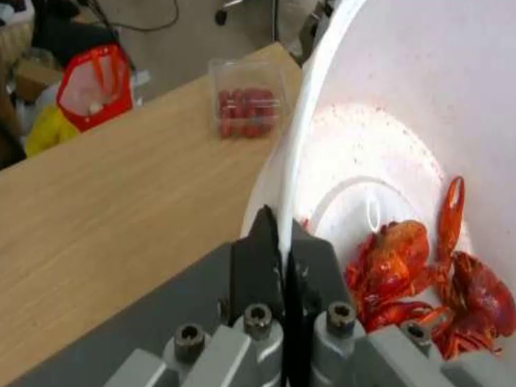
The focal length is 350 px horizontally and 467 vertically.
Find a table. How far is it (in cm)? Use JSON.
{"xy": [83, 191], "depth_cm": 51.8}
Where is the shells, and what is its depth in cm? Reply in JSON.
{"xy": [431, 284], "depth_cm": 22.2}
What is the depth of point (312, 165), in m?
0.21
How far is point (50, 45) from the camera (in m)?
1.63
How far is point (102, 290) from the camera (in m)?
0.46
